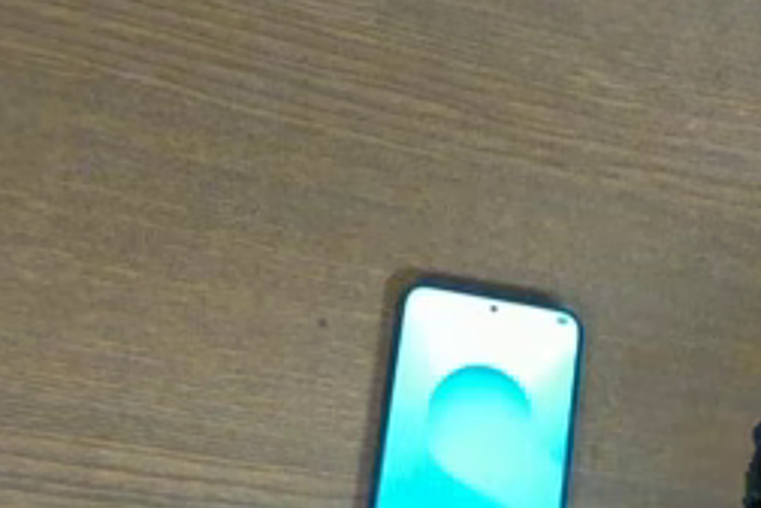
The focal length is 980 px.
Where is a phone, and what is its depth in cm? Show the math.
Pixel: (481, 397)
Edge pixels: (377, 481), (563, 504)
Size in the image = √((563 − 377)² + (504 − 481)²) = 187 px
Real size ≈ 7.4 cm
Distance = focal length × real size ÷ size in the image = 980 × 7.4 ÷ 187 = 38.8 cm
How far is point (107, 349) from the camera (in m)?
0.382
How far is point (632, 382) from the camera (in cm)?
40.4
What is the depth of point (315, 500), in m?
0.378
